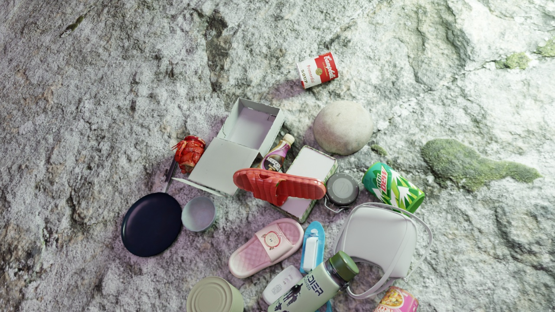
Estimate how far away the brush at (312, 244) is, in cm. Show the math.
Edge pixels: (314, 220), (308, 273)
Real span parallel to the image plane ~ 13.3 cm
Span in the image = sqrt((314 - 308)**2 + (273 - 220)**2) = 53 px
Focal length ~ 400 px
Distance = focal length * real span / span in the image = 400 * 13.3 / 53 = 100.4 cm
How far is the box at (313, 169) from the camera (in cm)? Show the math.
Edge pixels: (322, 152), (284, 214)
Real span parallel to the image plane ~ 20.3 cm
Span in the image = sqrt((322 - 284)**2 + (214 - 152)**2) = 73 px
Distance = focal length * real span / span in the image = 400 * 20.3 / 73 = 111.2 cm
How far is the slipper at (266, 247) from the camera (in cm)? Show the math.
Edge pixels: (229, 270), (301, 226)
Real span parallel to the image plane ~ 22.3 cm
Span in the image = sqrt((301 - 229)**2 + (270 - 226)**2) = 84 px
Distance = focal length * real span / span in the image = 400 * 22.3 / 84 = 106.2 cm
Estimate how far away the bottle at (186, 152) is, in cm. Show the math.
Edge pixels: (176, 161), (204, 140)
Real span parallel to the image plane ~ 10.8 cm
Span in the image = sqrt((204 - 176)**2 + (161 - 140)**2) = 35 px
Distance = focal length * real span / span in the image = 400 * 10.8 / 35 = 123.4 cm
